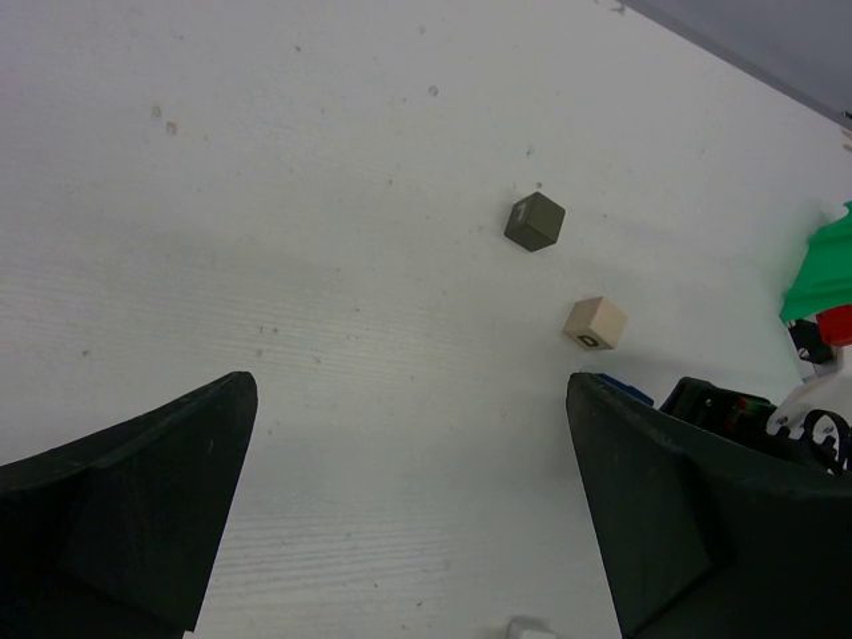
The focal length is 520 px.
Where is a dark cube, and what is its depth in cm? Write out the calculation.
Location: (537, 216)
Opposite edges: (513, 209), (558, 235)
Apparent span = sqrt((558 - 513)**2 + (235 - 209)**2) = 52 px
Physical span ~ 3.9 cm
Distance = focal length * physical span / apparent span = 520 * 3.9 / 52 = 39.0 cm
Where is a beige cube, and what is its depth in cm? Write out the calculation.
Location: (595, 325)
Opposite edges: (571, 311), (620, 336)
Apparent span = sqrt((620 - 571)**2 + (336 - 311)**2) = 55 px
Physical span ~ 4.1 cm
Distance = focal length * physical span / apparent span = 520 * 4.1 / 55 = 38.8 cm
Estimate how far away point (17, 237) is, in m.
0.256
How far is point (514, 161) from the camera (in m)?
0.407
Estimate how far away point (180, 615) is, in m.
0.107
